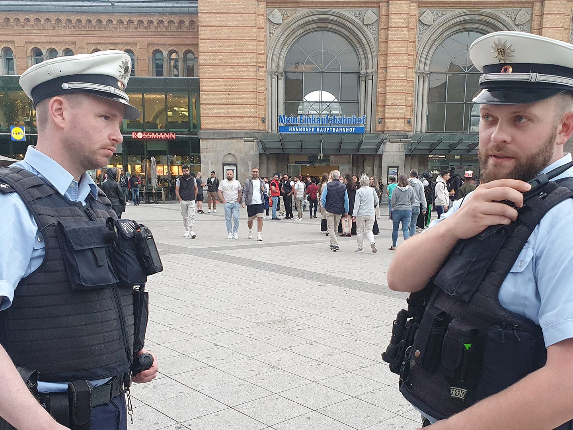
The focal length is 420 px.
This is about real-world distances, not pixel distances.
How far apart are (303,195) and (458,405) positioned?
657 inches

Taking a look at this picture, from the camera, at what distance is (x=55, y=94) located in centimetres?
154

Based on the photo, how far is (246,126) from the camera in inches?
900

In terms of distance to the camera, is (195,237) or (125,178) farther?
(125,178)

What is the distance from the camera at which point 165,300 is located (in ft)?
18.5

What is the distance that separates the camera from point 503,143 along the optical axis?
1246mm

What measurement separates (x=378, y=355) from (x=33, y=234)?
11.2 ft

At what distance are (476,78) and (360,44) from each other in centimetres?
684

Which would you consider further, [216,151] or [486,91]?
[216,151]

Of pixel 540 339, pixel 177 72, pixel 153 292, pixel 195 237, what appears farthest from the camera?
pixel 177 72

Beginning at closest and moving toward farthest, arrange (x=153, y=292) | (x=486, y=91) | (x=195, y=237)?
(x=486, y=91) → (x=153, y=292) → (x=195, y=237)

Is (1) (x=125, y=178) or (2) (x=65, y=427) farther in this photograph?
(1) (x=125, y=178)

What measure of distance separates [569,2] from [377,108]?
1101 centimetres

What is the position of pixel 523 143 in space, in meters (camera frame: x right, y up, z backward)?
(0.70, 0.21, -1.22)

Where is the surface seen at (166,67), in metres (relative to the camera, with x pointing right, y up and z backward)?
(-7.79, 9.60, -27.02)

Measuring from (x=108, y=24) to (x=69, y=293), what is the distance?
29.7 metres

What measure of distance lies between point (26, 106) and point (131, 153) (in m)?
6.81

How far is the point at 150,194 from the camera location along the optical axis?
2524 cm

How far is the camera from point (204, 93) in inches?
892

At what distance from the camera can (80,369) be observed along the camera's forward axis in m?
1.40

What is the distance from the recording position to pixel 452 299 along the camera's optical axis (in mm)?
1238

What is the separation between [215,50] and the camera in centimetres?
2234

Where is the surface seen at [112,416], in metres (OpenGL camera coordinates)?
(-0.63, -0.73, -1.50)
